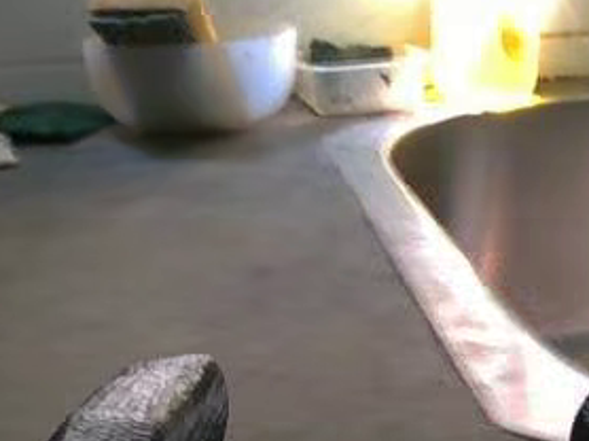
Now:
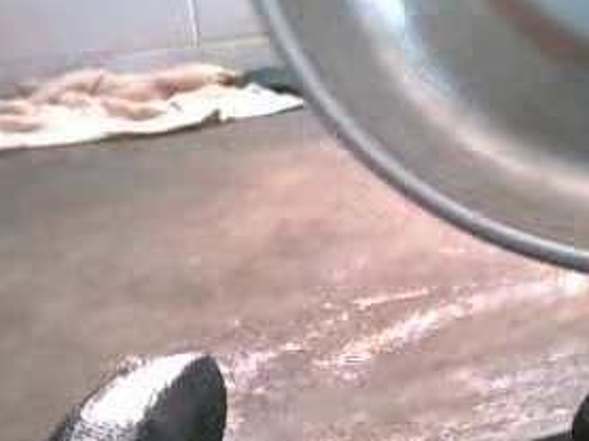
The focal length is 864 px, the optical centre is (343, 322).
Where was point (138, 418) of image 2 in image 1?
on the gripper
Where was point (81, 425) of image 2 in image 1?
on the gripper
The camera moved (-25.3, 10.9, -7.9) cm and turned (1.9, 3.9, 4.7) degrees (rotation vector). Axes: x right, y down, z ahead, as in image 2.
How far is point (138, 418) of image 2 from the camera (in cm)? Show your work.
Same point in image 1: it moves with the camera, so can't triangulate
Depth by eye ≈ 7.7 cm
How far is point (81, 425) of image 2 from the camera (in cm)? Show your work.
Same point in image 1: it moves with the camera, so can't triangulate
Depth by eye ≈ 7.6 cm
